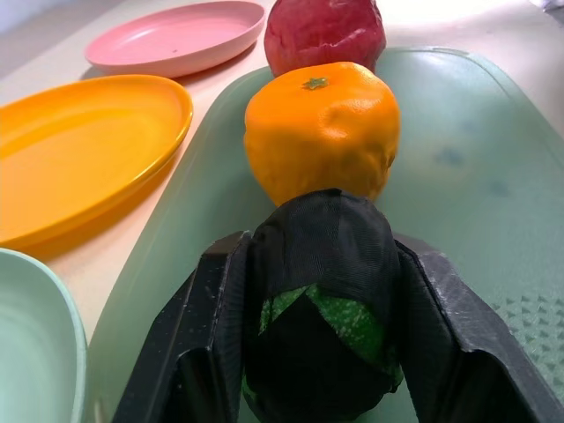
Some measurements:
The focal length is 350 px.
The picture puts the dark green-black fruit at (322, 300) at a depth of 7 cm.
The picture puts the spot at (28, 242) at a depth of 16 cm.
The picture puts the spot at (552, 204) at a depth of 15 cm.
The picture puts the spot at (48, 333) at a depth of 13 cm.
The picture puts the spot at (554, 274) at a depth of 12 cm.
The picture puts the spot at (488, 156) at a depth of 18 cm.
